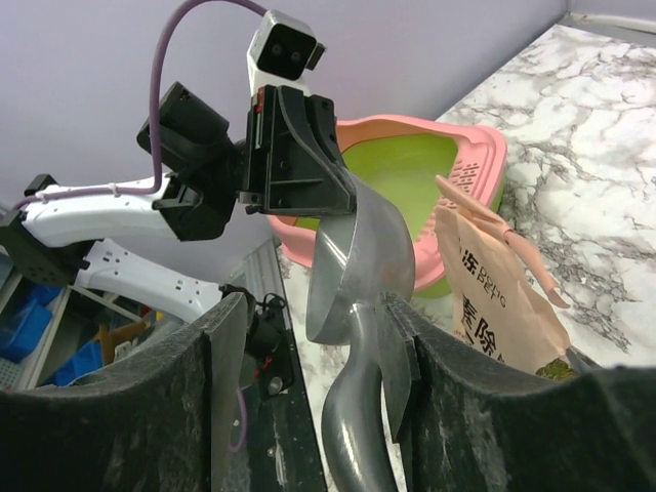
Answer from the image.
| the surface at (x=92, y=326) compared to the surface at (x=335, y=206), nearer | The surface at (x=335, y=206). |
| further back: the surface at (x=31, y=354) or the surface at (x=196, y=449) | The surface at (x=31, y=354). |
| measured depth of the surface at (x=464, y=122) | 75cm. |
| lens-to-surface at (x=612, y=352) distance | 40cm. |
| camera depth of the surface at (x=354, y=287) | 25cm. |
